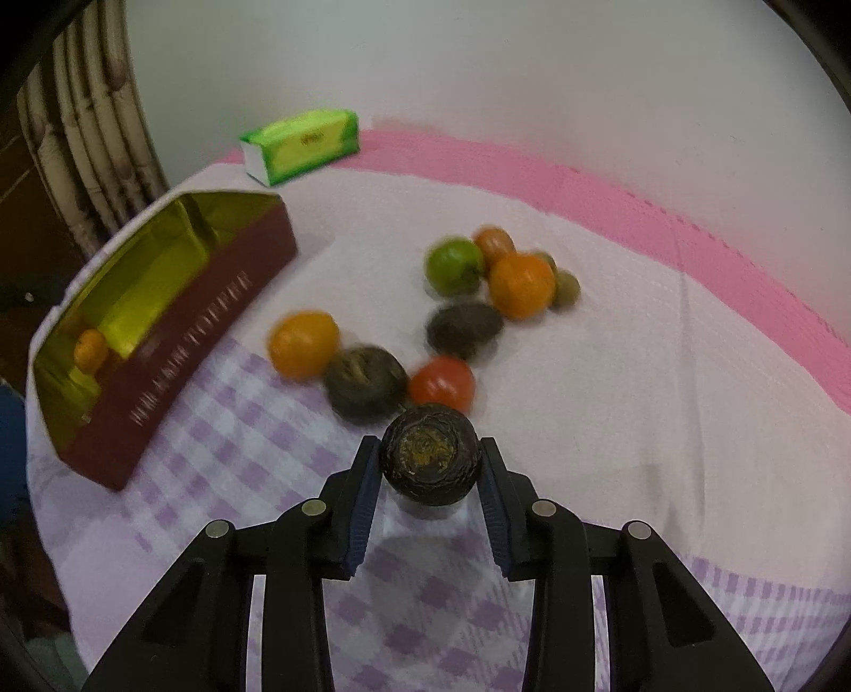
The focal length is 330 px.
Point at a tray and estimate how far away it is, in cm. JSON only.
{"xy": [176, 330], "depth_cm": 14.7}
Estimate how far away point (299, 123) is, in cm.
28.9
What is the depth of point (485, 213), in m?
0.26
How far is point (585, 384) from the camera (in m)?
0.17
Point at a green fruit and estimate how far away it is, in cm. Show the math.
Pixel: (453, 264)
Edges: (424, 272), (485, 262)
Size in the image = sqrt((485 - 424)^2 + (272 - 262)^2) = 62 px
True size: about 3.7 cm
Distance = focal length * true size / size in the image = 330 * 3.7 / 62 = 19.7 cm
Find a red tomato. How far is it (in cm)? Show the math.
Pixel: (443, 384)
Edges: (411, 376), (475, 389)
Size in the image = sqrt((475 - 411)^2 + (389 - 376)^2) = 65 px
True size: about 2.9 cm
Distance = focal length * true size / size in the image = 330 * 2.9 / 65 = 14.7 cm
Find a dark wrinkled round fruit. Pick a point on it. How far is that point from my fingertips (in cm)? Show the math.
Where the fingertips would meet: at (429, 452), depth: about 12.9 cm
Dark wrinkled round fruit: at (431, 461), depth: about 10.5 cm
Forward = object depth - fingertip depth = 10.5 - 12.9 = -2.4 cm
Right of the fingertips: about 0.0 cm
Down from the fingertips: about -0.4 cm
Distance = sqrt(forward^2 + right^2 + down^2) = sqrt((-2.4)^2 + 0.0^2 + (-0.4)^2) = 2.4 cm
